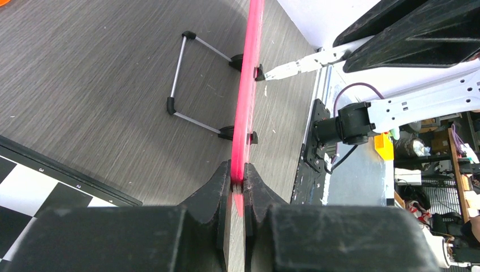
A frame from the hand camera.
Quick one: fingertip distance to the board near (42, 186) in m? Digits only. Answer: 0.202
